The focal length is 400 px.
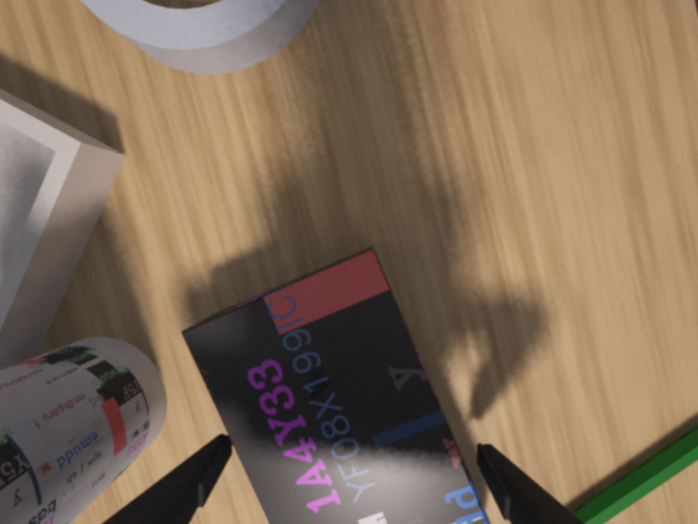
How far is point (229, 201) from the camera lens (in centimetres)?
17.6

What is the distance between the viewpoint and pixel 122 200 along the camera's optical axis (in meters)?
0.18

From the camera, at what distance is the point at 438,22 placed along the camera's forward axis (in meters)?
0.16

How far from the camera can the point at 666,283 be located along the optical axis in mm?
167

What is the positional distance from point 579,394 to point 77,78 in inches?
10.24

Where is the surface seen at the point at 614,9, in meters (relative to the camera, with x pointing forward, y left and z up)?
(0.159, -0.106, 0.101)

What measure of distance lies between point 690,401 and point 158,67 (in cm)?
27.1

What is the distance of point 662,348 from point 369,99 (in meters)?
0.16

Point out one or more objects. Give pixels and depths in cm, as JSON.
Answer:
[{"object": "box", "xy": [335, 407], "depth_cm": 14.4}, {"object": "pencil", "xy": [643, 478], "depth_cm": 16.6}]

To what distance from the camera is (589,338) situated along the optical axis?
0.17 m

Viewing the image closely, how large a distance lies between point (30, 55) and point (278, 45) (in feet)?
0.37

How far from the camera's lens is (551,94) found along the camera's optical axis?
0.16 metres

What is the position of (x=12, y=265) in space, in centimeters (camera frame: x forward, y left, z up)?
(15.6, 13.2, -0.1)

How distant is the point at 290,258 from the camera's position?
0.18m

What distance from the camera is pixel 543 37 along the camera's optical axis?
162 mm
